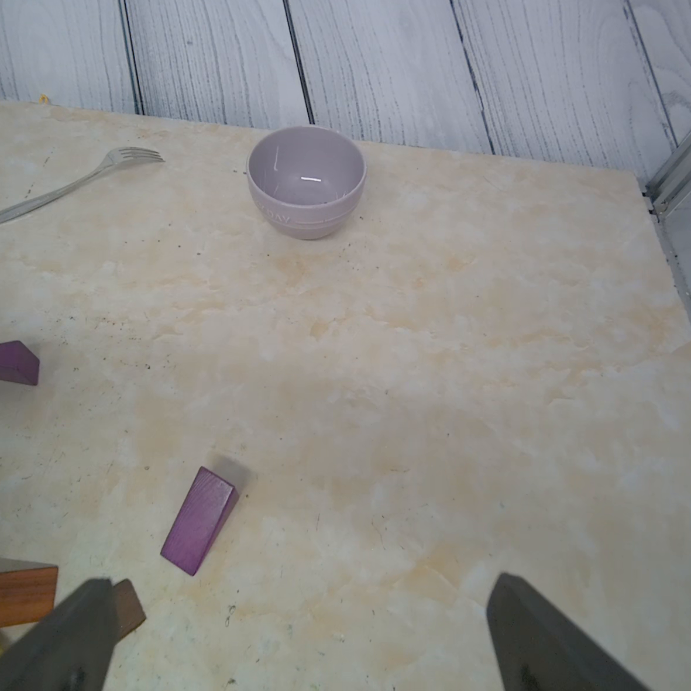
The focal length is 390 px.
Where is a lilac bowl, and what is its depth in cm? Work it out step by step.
Pixel: (304, 162)
Edge pixels: (247, 165), (360, 197)
Apparent size = sqrt((360 - 247)^2 + (197 - 165)^2) = 117 px
True size: about 11.2 cm
Distance from the camera = focal length * true size / apparent size = 390 * 11.2 / 117 = 37.3 cm
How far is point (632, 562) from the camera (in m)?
0.278
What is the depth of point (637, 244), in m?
0.420
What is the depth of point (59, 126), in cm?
49.1
